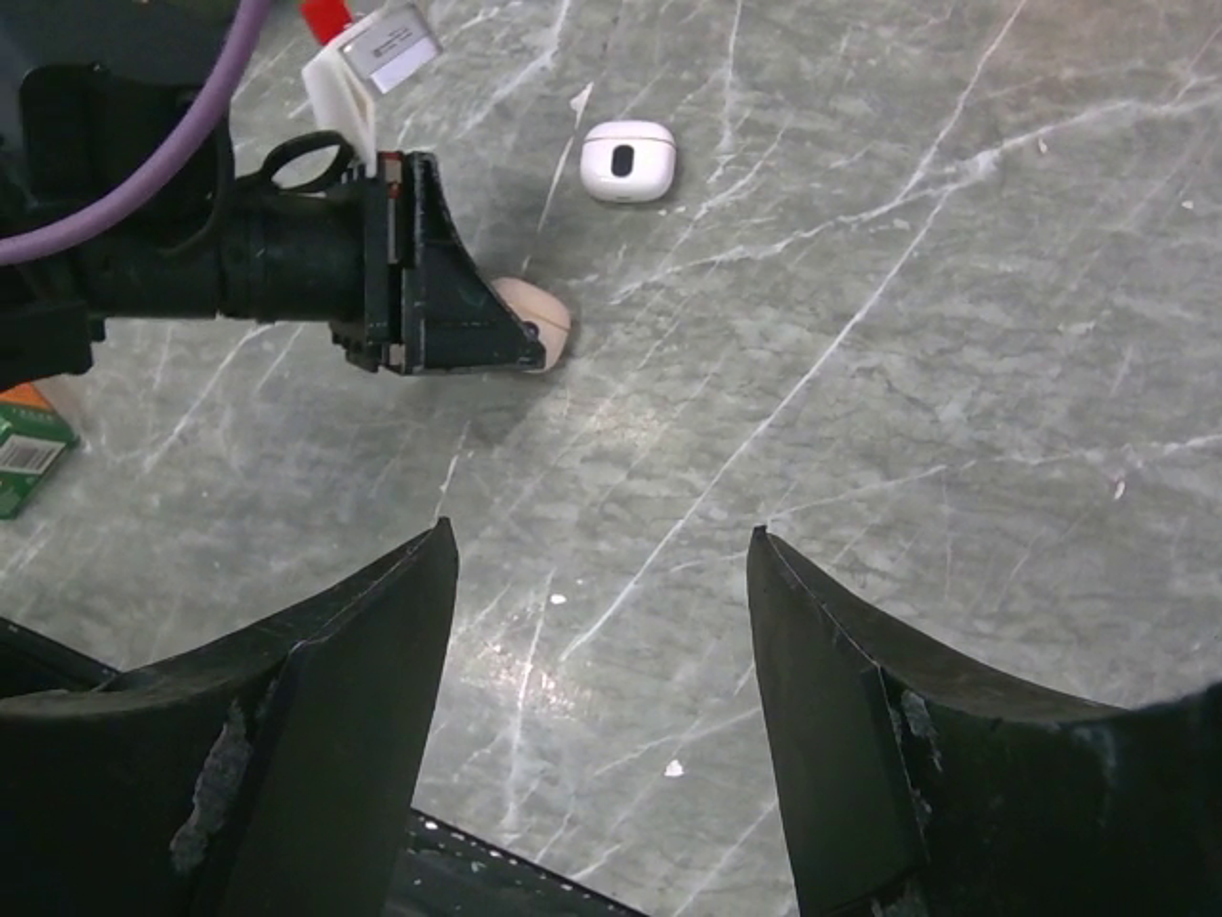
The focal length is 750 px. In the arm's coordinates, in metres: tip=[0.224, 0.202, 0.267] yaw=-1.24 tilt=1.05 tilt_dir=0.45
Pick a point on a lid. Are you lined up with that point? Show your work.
Lid: at (617, 128)
Spot straight below the gripper: (720, 567)
Offset right in the picture ~ -0.050 m
Offset up in the picture ~ 0.243 m
Picture right, in the arm's axes = (cos(yaw), sin(yaw)) = (cos(-1.24), sin(-1.24)) = (0.325, -0.946)
Picture up, in the arm's axes = (-sin(yaw), cos(yaw)) = (0.946, 0.325)
Move = offset right * picture right + offset up * picture up = -0.050 * (0.325, -0.946) + 0.243 * (0.946, 0.325) = (0.214, 0.126) m
Target = tip + move = (0.224, 0.202) + (0.214, 0.126) = (0.438, 0.328) m
Length of the move = sqrt(0.214**2 + 0.126**2) = 0.248 m
Lined up (within 0.02 m)? 0.248 >= 0.02, so no
